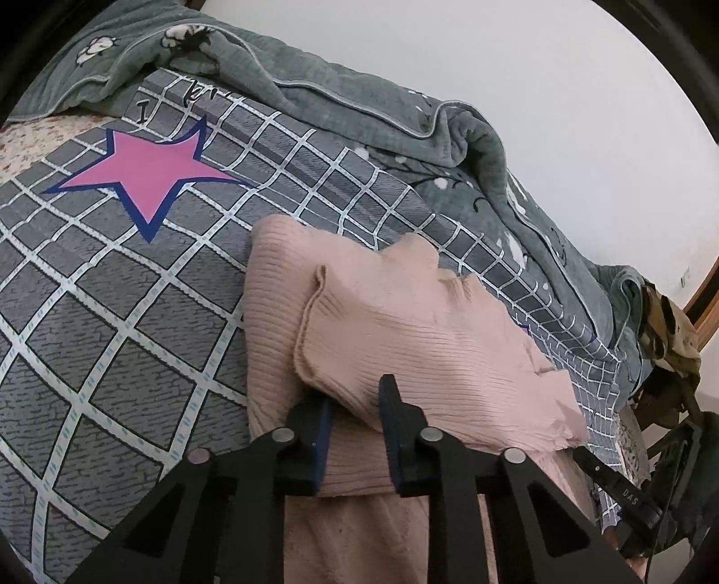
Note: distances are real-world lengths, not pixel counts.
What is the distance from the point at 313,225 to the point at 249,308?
0.430ft

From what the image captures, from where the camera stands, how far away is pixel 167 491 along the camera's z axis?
0.05 meters

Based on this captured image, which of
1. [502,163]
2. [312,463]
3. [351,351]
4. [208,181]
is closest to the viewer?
[312,463]

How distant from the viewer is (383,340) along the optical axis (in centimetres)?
14.2

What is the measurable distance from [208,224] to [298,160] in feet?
0.45

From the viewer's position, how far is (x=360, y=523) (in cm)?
8.2

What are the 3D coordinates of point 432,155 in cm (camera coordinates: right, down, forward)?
(10.4, -20.9, 31.6)

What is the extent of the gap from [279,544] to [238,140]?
304 millimetres

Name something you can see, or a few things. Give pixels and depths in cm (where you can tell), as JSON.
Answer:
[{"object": "pink knit garment", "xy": [404, 332], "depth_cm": 15.8}, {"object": "checked bedspread", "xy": [112, 314]}]

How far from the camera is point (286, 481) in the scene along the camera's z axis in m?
0.06

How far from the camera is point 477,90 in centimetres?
49.0

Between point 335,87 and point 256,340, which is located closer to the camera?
point 256,340

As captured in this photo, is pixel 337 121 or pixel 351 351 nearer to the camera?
pixel 351 351

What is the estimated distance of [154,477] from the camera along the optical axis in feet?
0.20

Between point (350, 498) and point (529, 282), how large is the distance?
393 mm

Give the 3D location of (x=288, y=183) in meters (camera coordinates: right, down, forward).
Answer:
(-0.068, -0.132, 0.257)

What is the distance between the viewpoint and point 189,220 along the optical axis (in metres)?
0.15

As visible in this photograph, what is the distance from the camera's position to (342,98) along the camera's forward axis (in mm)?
262
